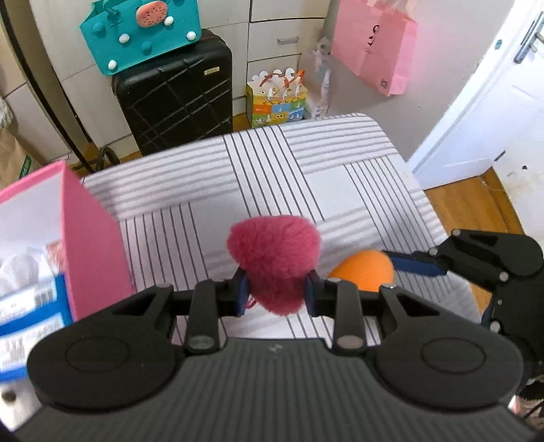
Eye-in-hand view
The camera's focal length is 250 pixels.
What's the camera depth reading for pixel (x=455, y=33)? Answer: 409mm
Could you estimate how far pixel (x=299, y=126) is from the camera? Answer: 318mm
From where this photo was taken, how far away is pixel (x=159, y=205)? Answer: 246mm
